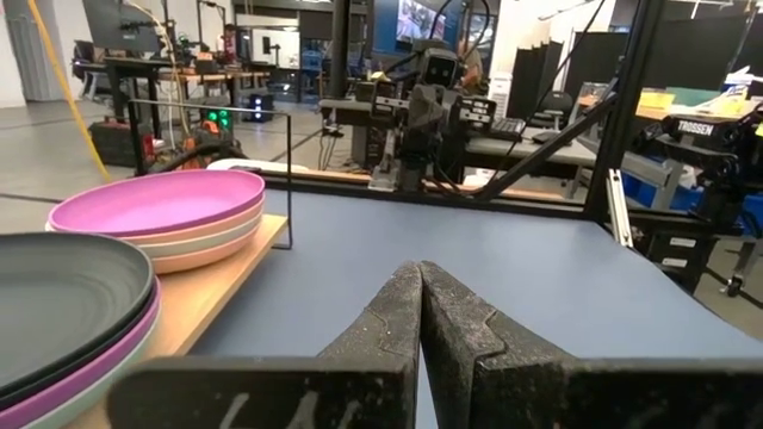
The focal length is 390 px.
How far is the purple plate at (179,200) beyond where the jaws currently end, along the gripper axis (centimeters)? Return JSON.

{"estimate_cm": 33.5}

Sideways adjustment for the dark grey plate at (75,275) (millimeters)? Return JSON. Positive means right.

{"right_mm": -220}

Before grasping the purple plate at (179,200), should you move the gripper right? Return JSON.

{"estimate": false}

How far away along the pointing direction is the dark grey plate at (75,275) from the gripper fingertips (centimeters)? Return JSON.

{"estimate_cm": 13.2}

